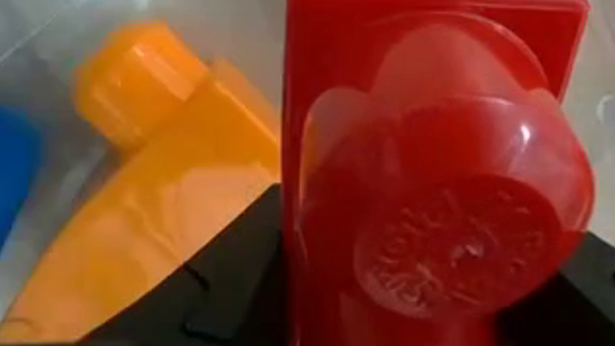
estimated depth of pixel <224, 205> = 13.0 cm
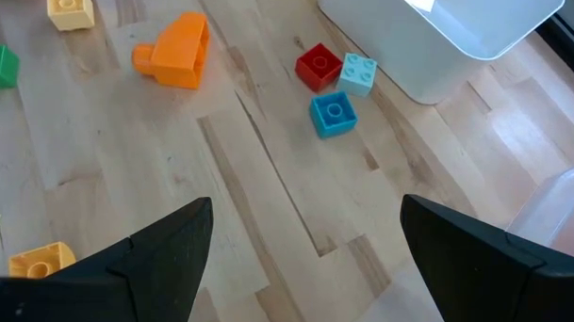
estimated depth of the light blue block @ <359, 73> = 28.9 cm
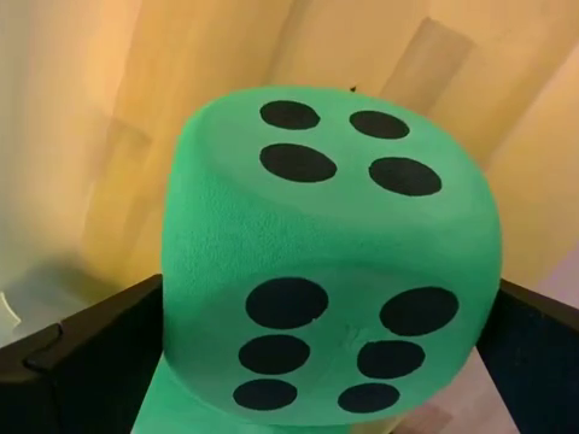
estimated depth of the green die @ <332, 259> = 7.5 cm
